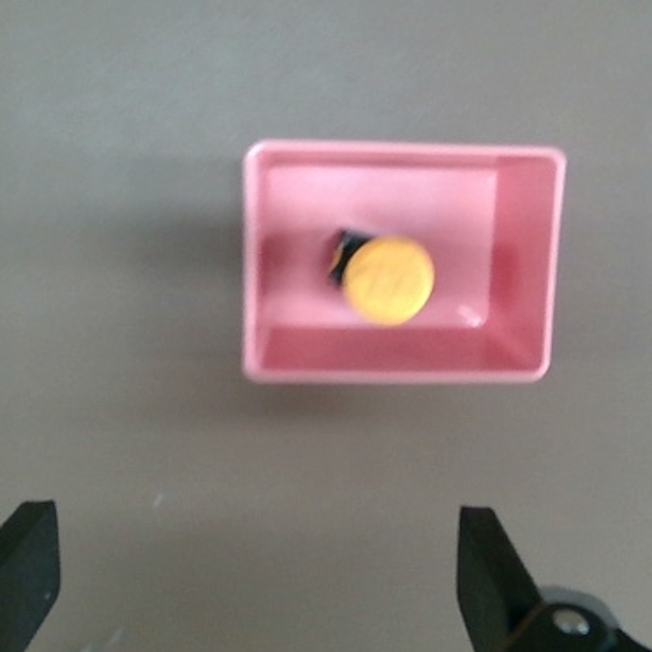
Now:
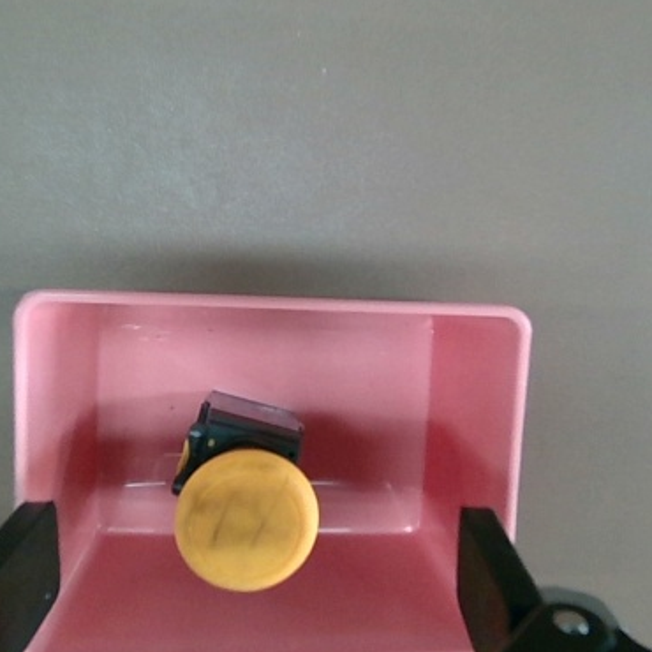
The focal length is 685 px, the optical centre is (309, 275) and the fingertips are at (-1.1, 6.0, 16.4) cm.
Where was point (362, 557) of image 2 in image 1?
[447, 334]
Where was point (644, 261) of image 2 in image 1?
[649, 131]
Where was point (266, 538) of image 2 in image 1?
[400, 290]
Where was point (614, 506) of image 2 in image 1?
[624, 310]
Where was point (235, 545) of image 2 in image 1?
[381, 295]
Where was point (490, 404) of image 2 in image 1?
[536, 221]
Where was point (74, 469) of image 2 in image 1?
[263, 268]
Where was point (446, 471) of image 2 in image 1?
[506, 276]
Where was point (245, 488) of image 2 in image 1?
[388, 258]
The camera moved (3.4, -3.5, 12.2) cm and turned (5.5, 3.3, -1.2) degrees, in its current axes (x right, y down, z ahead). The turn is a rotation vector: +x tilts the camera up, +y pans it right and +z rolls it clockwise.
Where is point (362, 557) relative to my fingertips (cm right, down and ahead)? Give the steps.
In image 1: (447, 334)
Lens distortion: small
Without the rotation = (447, 334) rotated by (-5.5, -3.3, 1.2) degrees = (406, 403)
Disparity in y = 403 - 557 = -154 px
Pixels from centre = 403 - 275 = 128 px
Depth = (focal length * move down - pixels from centre * move ahead) / disparity = (685 * (-3.5) - 128 * 12.2) / (-154) = (-2397.5 - 1561.6) / (-154) = -3959.1 / (-154) = 25.7 cm
Right of the camera = (x - centre x) * depth / focal length = (362 - 309) * 25.7 / 685 = 2.0 cm
Down from the camera = (y - centre y) * depth / focal length = (557 - 275) * 25.7 / 685 = 10.6 cm
Offset = (right, down, depth) - fingertips = (2.0, 10.6, 25.7) - (-1.1, 6.0, 16.4) = (3.1, 4.6, 9.3) cm
If I closed now, would that point be between the fingertips? no
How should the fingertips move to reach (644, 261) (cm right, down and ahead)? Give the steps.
In image 1: (649, 131)
Lens distortion: too large to triangulate
Depth ≈ 27.5 cm
Right of the camera ≈ 13.6 cm
Down from the camera ≈ -0.6 cm
Offset = (right, down, depth) - fingertips = (13.6, -0.6, 27.5) - (-1.1, 6.0, 16.4) = (14.7, -6.6, 11.1) cm
If I closed now, would that point be between the fingertips? no
